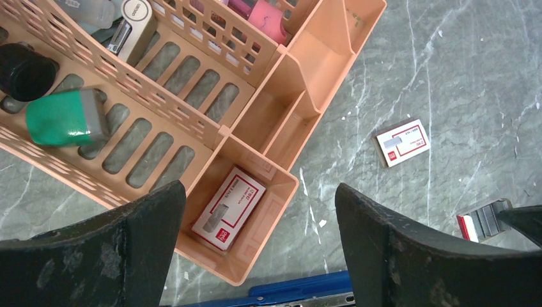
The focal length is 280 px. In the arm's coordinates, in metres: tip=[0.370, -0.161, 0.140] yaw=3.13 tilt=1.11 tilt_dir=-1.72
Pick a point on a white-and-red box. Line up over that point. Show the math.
White-and-red box: pixel (217, 226)
Going straight down, the gripper lands at: (231, 197)
Gap right in the image ≈ -0.012 m
Gap up in the image ≈ -0.026 m
Image right, in the arm's axes = (cos(yaw), sin(yaw)) = (cos(3.13), sin(3.13)) = (-1.000, 0.012)
Image up, in the arm's axes = (-sin(yaw), cos(yaw)) = (-0.012, -1.000)
Move = gap right * image right + gap up * image up = -0.012 * (-1.000, 0.012) + (-0.026) * (-0.012, -1.000) = (0.012, 0.026) m
Goal = tip + move = (0.370, -0.161) + (0.012, 0.026) = (0.382, -0.135) m
Distance to move = sqrt(0.012^2 + 0.026^2) = 0.029 m
Lined up to begin with (within 0.02 m)? 0.029 >= 0.02, so no
